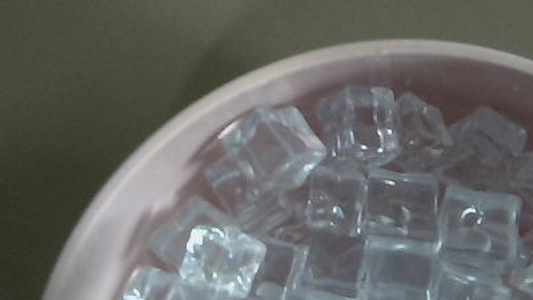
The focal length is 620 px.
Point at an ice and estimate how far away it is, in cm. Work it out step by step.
Position in the image: (400, 199)
Edge pixels: (365, 200), (435, 208)
Apparent size = √((435 − 365)² + (208 − 200)²) = 70 px
True size ≈ 2.3 cm
Distance from the camera = focal length × true size ÷ apparent size = 620 × 2.3 ÷ 70 = 20.4 cm
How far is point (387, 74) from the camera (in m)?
0.191
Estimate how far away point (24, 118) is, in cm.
25.3
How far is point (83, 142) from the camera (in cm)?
25.5
